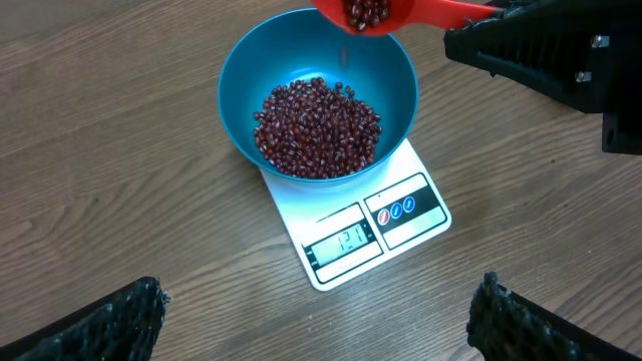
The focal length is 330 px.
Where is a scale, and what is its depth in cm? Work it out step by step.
Location: (357, 220)
Opposite edges: (289, 233), (423, 166)
Apparent size = √((423 - 289)² + (233 - 166)²) = 150 px
True size ≈ 15.2 cm
Depth = focal length · true size / apparent size = 330 · 15.2 / 150 = 33.4 cm
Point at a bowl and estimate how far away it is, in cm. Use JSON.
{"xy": [295, 48], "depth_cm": 32.7}
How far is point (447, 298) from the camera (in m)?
0.31
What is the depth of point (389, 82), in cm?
31.3
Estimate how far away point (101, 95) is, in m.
0.39
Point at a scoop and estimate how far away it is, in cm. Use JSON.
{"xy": [444, 14], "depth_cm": 15.9}
